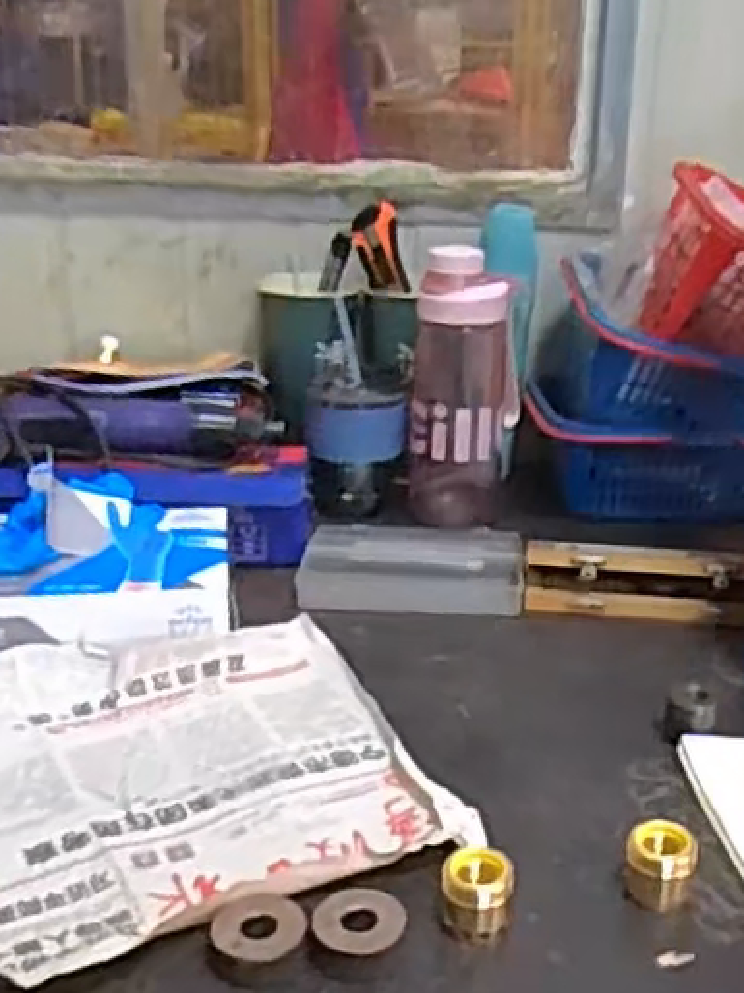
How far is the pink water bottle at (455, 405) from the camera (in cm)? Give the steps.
Opposite edges: (469, 247), (457, 529)
Real size ≈ 22.3 cm
Size in the image = √((469 - 457)² + (529 - 247)²) = 282 px
Focal length ≈ 1220 px
Depth = focal length · real size / size in the image = 1220 · 22.3 / 282 = 96.5 cm
